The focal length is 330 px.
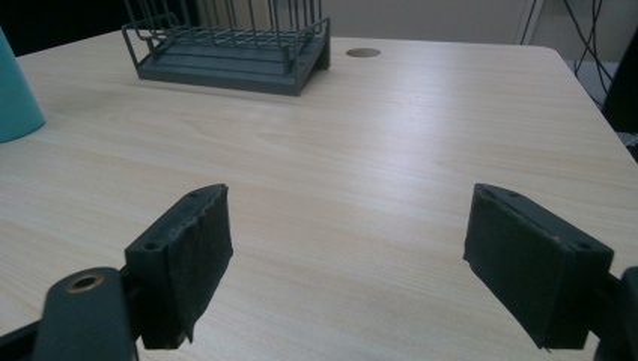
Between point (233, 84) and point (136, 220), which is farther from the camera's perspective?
point (233, 84)

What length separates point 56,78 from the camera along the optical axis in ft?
1.534

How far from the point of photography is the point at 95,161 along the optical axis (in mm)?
284

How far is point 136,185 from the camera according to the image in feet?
0.830

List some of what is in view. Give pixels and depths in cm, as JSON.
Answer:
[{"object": "rack", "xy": [229, 45], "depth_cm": 45.0}]

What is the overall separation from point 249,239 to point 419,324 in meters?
0.108

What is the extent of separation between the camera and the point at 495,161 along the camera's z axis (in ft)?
0.866

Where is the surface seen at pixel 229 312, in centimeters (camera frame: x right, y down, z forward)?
(-4.5, 6.7, 16.4)

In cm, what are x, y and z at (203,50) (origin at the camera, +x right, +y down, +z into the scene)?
(-15.8, -17.9, 45.0)

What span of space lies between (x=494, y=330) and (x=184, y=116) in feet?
1.086

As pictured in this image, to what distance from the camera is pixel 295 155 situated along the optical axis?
0.280m

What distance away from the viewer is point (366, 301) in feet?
0.546

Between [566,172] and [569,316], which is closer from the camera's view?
[569,316]

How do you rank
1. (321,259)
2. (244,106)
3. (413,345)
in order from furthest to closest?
(244,106), (321,259), (413,345)

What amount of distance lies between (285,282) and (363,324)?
4.7 centimetres

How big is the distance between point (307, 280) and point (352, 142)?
0.152 metres

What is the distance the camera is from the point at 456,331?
15.2cm

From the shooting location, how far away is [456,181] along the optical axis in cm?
24.3
